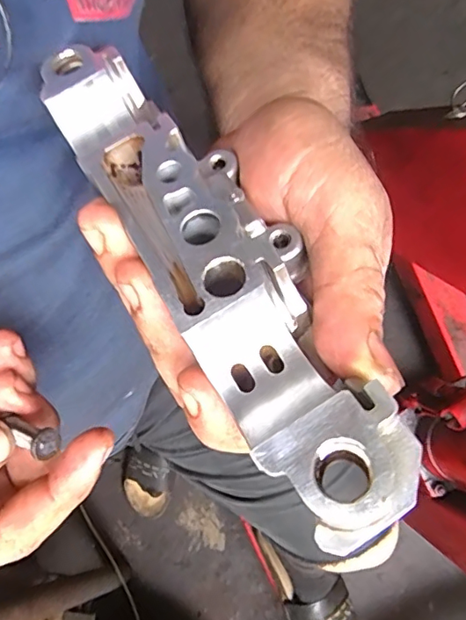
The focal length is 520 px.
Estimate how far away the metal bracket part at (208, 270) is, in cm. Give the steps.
Opposite edges: (85, 45), (377, 535)
True size ≈ 17.4 cm
Apparent size = sqrt((377 - 85)^2 + (535 - 45)^2) = 570 px
Depth = focal length * true size / apparent size = 520 * 17.4 / 570 = 15.9 cm
